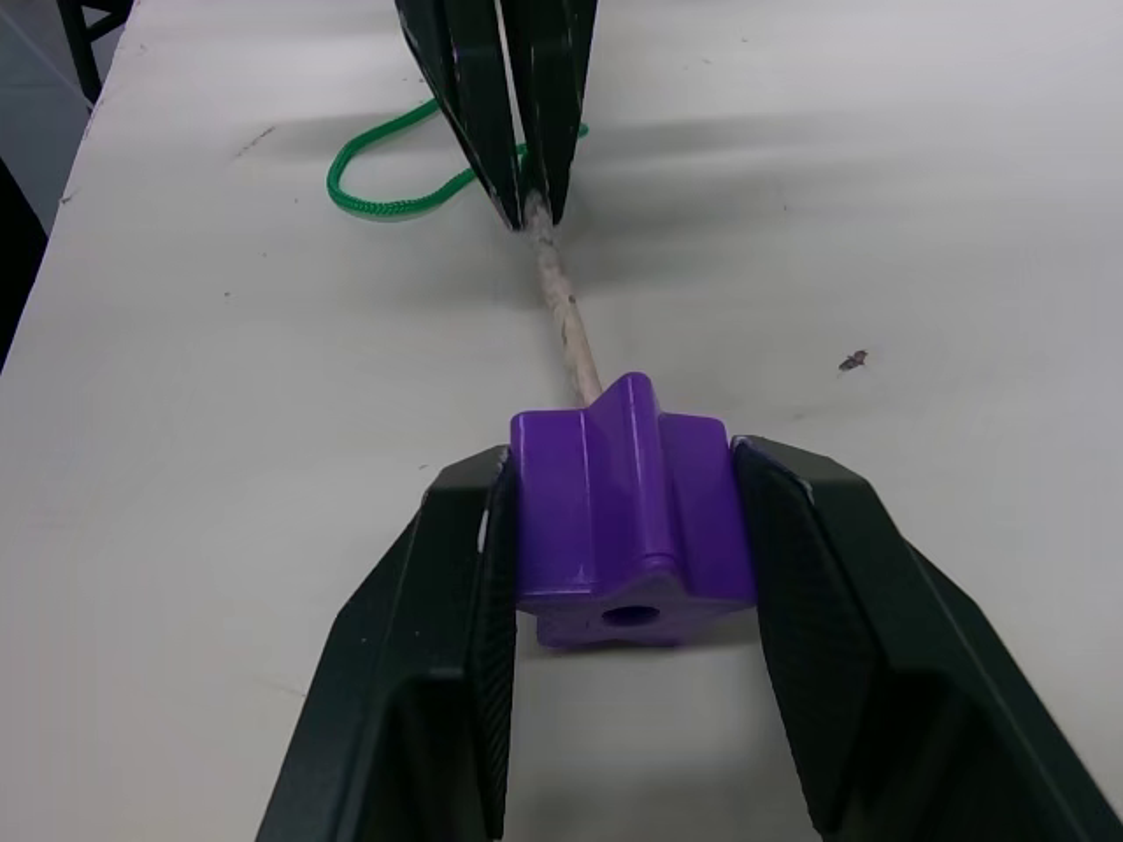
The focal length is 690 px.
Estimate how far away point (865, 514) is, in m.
0.071
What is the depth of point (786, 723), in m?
0.078
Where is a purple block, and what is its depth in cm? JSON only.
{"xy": [634, 542], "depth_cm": 7.9}
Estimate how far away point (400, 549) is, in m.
0.070
